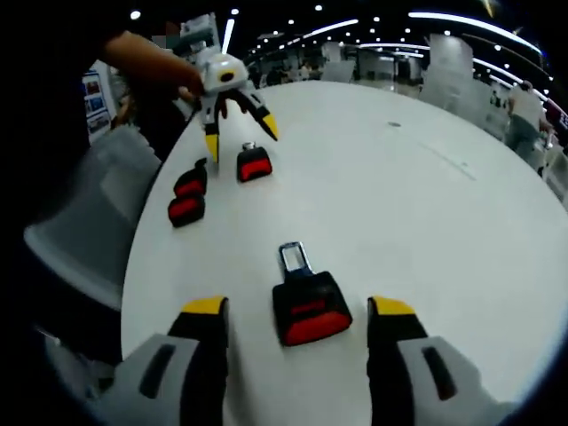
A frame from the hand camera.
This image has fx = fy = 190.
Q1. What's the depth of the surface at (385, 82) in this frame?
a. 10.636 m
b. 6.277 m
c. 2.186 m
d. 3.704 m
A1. d

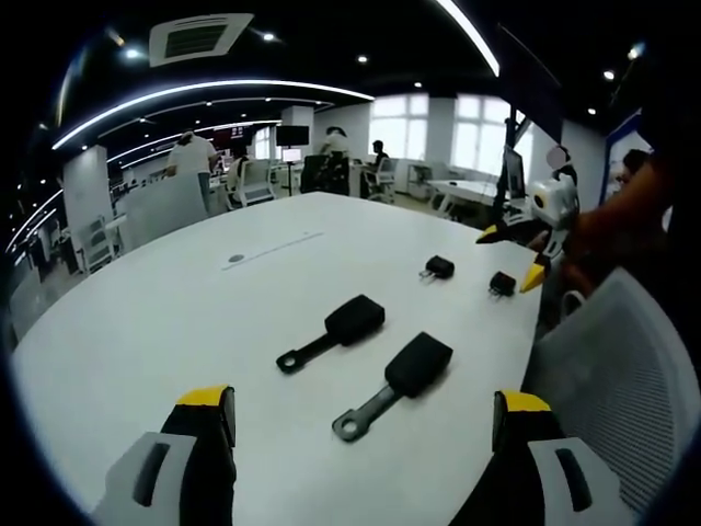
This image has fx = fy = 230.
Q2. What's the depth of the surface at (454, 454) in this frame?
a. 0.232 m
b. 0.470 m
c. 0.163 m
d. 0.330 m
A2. c

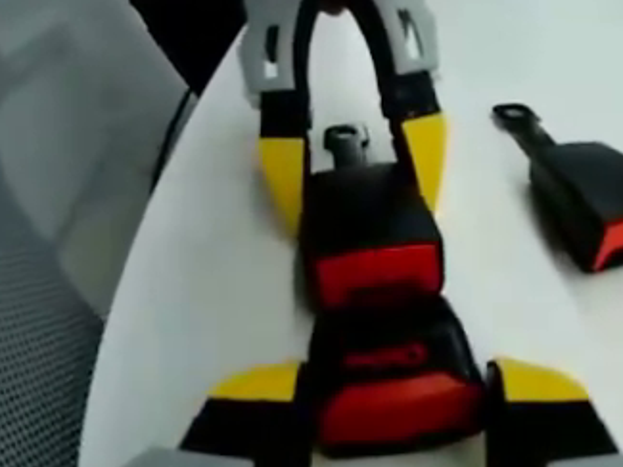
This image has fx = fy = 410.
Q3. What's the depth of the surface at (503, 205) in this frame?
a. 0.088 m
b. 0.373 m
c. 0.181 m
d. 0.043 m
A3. c

